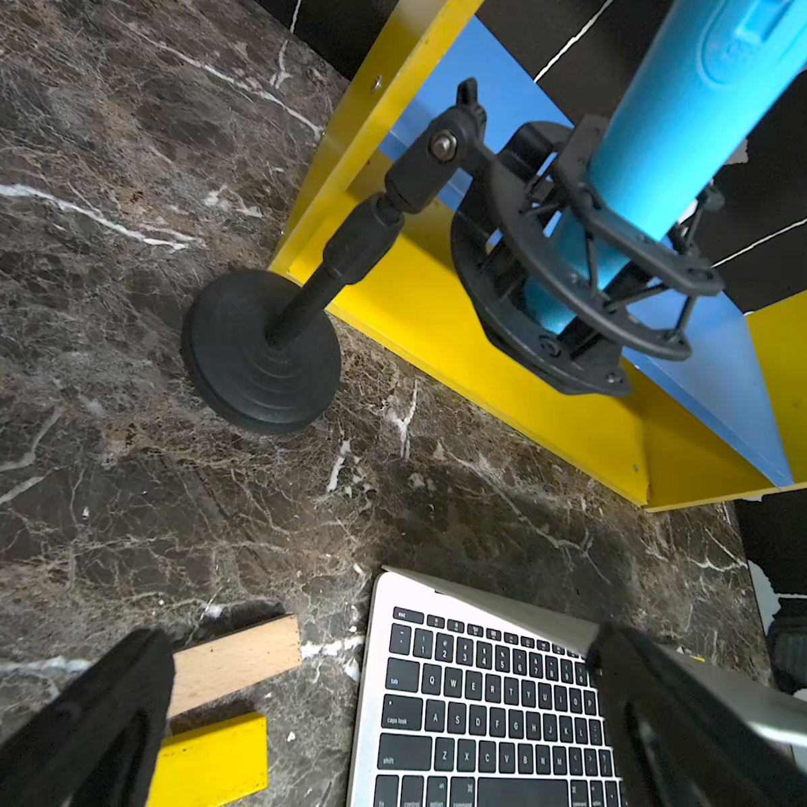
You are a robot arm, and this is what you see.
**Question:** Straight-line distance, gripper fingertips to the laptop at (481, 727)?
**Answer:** 283 millimetres

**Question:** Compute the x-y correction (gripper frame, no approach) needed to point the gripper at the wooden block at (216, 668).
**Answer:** left: 82 millimetres, down: 128 millimetres

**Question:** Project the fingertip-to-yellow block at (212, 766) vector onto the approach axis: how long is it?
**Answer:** 52 millimetres

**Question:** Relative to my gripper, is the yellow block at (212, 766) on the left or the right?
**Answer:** left

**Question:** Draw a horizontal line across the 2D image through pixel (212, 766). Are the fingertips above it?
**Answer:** yes

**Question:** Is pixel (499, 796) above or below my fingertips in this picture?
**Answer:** below

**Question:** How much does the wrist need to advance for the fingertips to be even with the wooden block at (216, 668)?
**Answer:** 80 millimetres

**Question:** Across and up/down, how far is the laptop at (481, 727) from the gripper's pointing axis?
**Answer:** right: 69 millimetres, down: 247 millimetres

